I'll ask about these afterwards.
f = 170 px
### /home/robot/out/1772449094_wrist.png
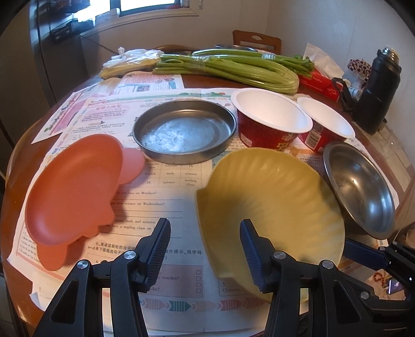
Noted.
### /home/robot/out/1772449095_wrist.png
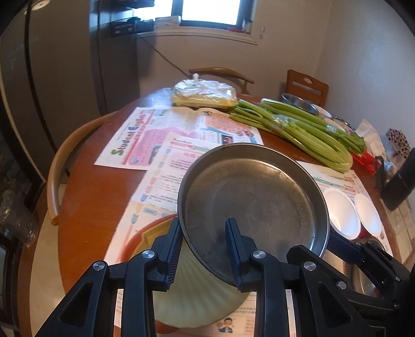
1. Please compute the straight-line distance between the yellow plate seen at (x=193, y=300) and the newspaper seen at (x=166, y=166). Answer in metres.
0.233m
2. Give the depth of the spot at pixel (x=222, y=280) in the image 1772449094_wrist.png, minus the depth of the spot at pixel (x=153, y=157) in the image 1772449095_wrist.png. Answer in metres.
-0.214m
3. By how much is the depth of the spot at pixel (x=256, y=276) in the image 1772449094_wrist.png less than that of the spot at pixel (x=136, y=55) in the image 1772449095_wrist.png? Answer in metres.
0.934m
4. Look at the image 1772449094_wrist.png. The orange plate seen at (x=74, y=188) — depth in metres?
0.153m
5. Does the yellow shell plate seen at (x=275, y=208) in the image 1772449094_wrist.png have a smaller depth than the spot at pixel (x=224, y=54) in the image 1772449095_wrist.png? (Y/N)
Y
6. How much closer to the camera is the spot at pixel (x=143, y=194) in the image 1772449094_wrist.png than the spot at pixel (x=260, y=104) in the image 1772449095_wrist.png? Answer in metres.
0.424m
